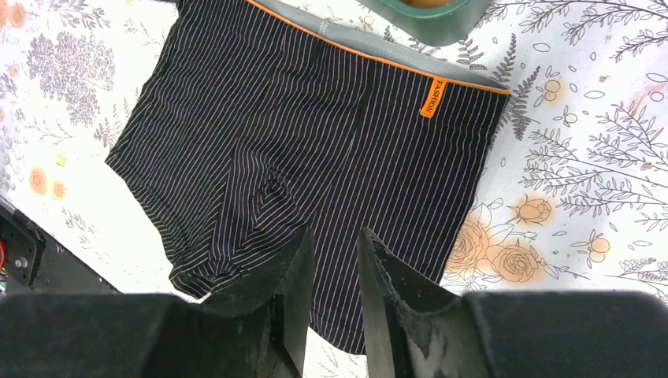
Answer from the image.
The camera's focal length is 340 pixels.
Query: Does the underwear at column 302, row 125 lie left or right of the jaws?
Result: Left
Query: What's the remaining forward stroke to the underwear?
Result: Roughly 14.8 centimeters
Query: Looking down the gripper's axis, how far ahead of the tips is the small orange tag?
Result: Roughly 13.1 centimeters
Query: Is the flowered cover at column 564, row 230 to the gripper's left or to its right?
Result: Right
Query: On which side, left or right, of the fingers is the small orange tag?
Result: Right
